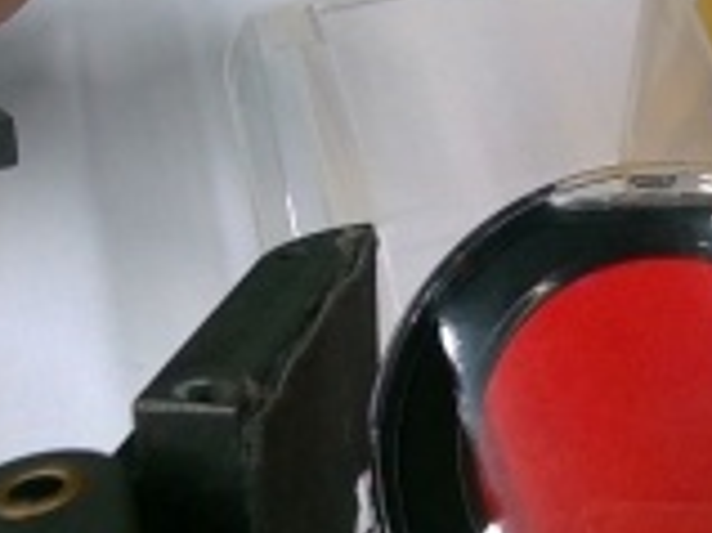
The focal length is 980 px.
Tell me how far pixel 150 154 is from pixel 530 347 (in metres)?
0.327

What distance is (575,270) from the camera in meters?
0.087

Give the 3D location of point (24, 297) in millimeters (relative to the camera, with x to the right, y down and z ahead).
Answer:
(-113, 10, 376)

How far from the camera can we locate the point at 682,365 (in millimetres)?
82

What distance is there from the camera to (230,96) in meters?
0.405

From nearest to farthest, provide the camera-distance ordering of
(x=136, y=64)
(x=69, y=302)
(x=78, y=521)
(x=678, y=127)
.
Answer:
(x=78, y=521) < (x=678, y=127) < (x=69, y=302) < (x=136, y=64)

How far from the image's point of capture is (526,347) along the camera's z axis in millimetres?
87

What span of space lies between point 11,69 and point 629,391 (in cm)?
38.3

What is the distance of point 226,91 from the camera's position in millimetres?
406

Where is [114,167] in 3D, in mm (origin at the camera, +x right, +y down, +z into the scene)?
(-88, -38, 396)

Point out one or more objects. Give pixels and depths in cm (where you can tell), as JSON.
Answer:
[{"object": "clear divider", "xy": [664, 64]}, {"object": "round compact", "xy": [678, 441], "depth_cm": 8.1}, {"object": "pulled-out clear drawer", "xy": [521, 64]}]

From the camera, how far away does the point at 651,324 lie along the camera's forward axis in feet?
0.275

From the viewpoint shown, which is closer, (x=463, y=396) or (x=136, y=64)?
(x=463, y=396)

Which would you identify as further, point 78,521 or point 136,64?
point 136,64

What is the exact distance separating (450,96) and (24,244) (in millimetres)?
231

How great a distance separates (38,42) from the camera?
0.425m

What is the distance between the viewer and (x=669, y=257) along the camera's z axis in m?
0.085

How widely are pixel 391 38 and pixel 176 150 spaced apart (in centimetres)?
22.8
